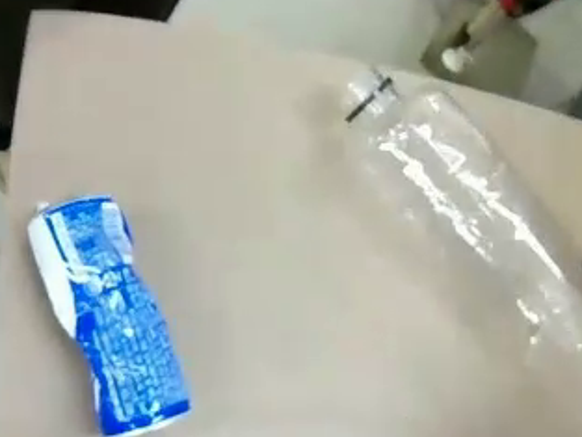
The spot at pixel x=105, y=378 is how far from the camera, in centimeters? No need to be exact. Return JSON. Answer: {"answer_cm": 33}
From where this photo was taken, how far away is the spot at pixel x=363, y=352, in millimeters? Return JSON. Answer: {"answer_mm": 431}
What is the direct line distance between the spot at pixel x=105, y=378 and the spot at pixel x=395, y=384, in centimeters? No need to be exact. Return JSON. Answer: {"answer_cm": 20}
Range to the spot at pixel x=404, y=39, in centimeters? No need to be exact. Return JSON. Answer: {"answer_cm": 176}
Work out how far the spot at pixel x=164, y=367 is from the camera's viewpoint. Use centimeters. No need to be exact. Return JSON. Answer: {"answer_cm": 33}
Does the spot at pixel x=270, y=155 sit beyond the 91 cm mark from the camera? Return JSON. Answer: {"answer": false}
